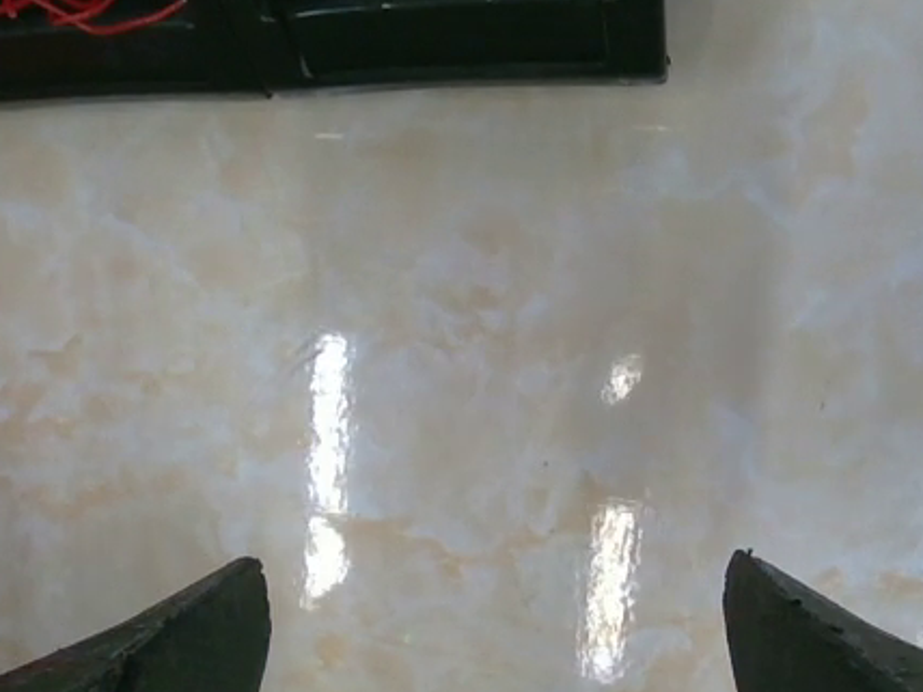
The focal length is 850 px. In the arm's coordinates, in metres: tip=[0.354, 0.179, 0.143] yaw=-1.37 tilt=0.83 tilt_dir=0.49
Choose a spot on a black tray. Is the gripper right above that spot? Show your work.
Black tray: pixel (456, 44)
Spot straight below the gripper: (622, 490)
Error right in the image ≈ -0.040 m
Error up in the image ≈ 0.126 m
Image right, in the arm's axes = (cos(yaw), sin(yaw)) = (cos(-1.37), sin(-1.37)) = (0.199, -0.980)
Image up, in the arm's axes = (-sin(yaw), cos(yaw)) = (0.980, 0.199)
Move = error right × image right + error up × image up = -0.040 × (0.199, -0.980) + 0.126 × (0.980, 0.199) = (0.116, 0.064) m
Target = tip + move = (0.354, 0.179) + (0.116, 0.064) = (0.470, 0.243) m
Length of the move = √(0.116² + 0.064²) = 0.132 m
Lined up (within 0.02 m)? 0.132 ≥ 0.02, so no
